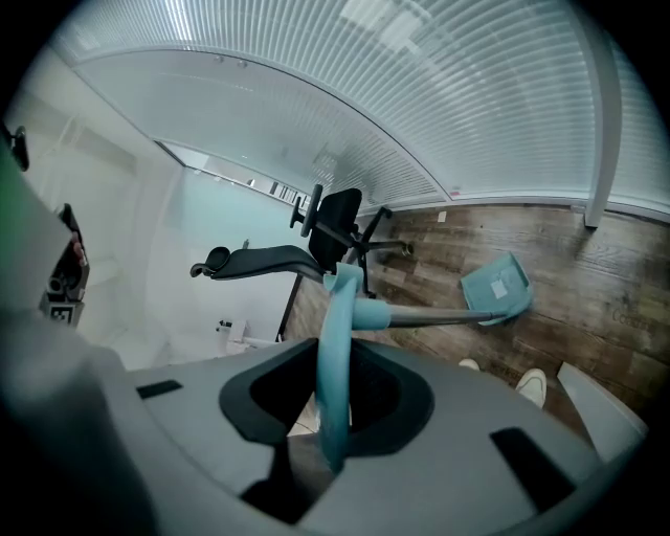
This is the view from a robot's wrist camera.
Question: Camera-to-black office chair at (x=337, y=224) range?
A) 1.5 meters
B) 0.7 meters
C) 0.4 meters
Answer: B) 0.7 meters

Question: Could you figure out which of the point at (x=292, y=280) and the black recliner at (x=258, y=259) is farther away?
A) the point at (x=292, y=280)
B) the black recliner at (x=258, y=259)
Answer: A) the point at (x=292, y=280)

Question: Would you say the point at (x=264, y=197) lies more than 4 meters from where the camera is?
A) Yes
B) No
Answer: B) No

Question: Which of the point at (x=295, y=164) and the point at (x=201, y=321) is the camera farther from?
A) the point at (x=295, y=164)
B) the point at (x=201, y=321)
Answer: B) the point at (x=201, y=321)

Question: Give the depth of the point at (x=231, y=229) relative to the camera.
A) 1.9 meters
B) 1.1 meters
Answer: A) 1.9 meters

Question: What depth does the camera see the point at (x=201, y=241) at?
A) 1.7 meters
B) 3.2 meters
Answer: A) 1.7 meters

